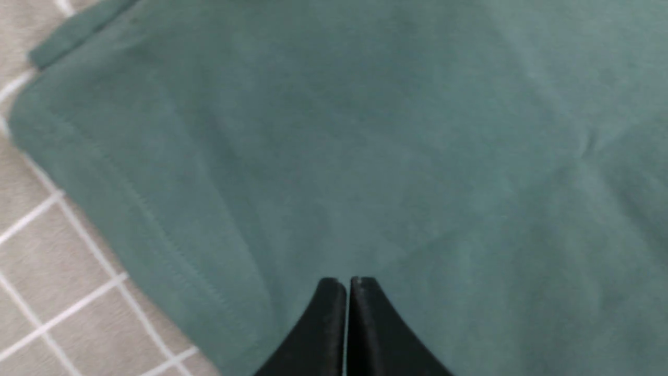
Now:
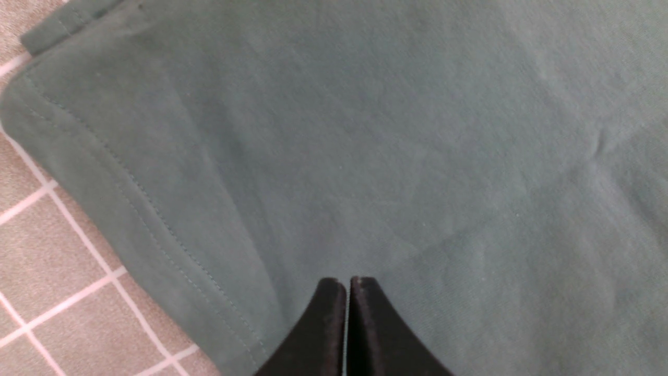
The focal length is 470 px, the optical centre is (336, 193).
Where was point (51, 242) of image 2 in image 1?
[60, 247]
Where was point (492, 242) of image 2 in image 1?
[483, 243]
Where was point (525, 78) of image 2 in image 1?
[510, 77]
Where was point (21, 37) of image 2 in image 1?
[29, 53]
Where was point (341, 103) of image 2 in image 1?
[327, 108]
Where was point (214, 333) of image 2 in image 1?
[213, 335]
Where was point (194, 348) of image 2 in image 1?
[194, 349]
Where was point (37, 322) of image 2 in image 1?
[51, 324]
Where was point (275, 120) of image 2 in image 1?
[264, 126]
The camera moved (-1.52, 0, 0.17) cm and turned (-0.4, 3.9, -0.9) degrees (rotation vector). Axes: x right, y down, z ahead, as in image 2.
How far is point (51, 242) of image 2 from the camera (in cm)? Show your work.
Same point in image 1: (60, 247)
Lens distortion: small
With the camera's turn undone = (60, 247) rotated by (0.4, -3.9, 0.9) degrees = (15, 241)
Shift in x = 15 − 51 = -36 px
Pixels from centre = 15 − 336 = -321 px
Depth = (focal length × move right − pixels from centre × move ahead) ÷ shift = (470 × (-1.52) − (-321) × 0.17) ÷ (-36) = (-714.4 − (-54.57)) ÷ (-36) = -659.83 ÷ (-36) = 18.3 cm
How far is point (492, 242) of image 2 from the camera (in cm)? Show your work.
Same point in image 1: (483, 243)
Lens distortion: small
With the camera's turn undone = (483, 243) rotated by (0.4, -3.9, 0.9) degrees = (448, 241)
Shift in x = 448 − 492 = -44 px
Pixels from centre = 448 − 336 = 112 px
Depth = (focal length × move right − pixels from centre × move ahead) ÷ shift = (470 × (-1.52) − 112 × 0.17) ÷ (-44) = (-714.4 − 19.04) ÷ (-44) = -733.44 ÷ (-44) = 16.7 cm
